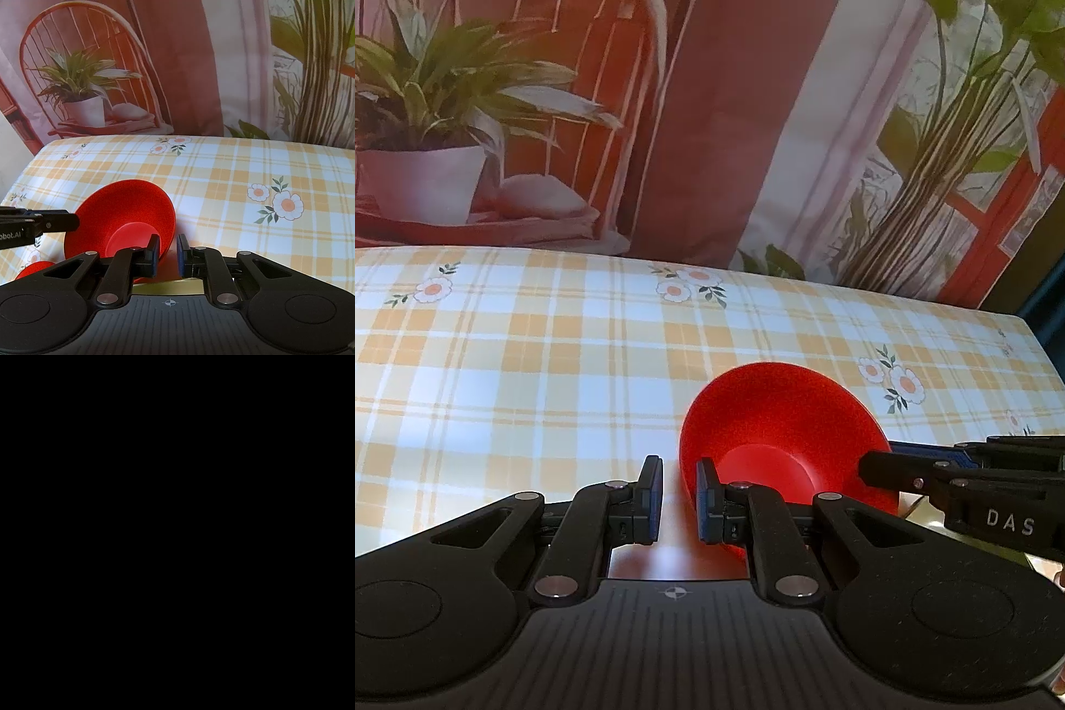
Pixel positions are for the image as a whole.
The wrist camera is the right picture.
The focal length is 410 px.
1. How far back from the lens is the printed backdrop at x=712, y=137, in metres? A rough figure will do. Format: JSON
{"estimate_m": 0.33}
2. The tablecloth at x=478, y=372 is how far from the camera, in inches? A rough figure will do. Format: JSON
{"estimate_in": 9}
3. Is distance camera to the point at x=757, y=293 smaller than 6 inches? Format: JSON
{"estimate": false}
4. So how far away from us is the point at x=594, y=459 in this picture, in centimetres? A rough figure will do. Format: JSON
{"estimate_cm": 21}
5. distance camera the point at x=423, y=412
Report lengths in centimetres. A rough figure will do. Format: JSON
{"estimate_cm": 19}
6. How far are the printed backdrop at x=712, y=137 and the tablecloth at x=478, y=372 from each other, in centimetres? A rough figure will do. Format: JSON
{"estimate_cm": 27}
